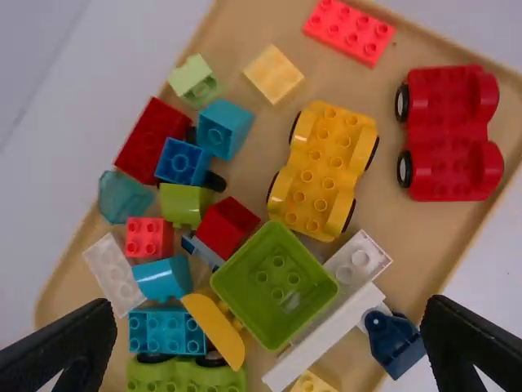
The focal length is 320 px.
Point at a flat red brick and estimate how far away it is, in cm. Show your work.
Pixel: (349, 32)
Opposite edges: (313, 13), (385, 48)
Apparent span = √((385 - 313)² + (48 - 13)²) = 80 px
Actual span ≈ 6.3 cm
Distance from the camera = focal length × actual span / apparent span = 320 × 6.3 / 80 = 25.2 cm
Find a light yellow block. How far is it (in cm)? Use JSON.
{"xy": [273, 73], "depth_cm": 24.1}
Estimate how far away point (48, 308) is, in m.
0.28
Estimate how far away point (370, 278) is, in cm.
22.7
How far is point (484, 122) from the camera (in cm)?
21.7
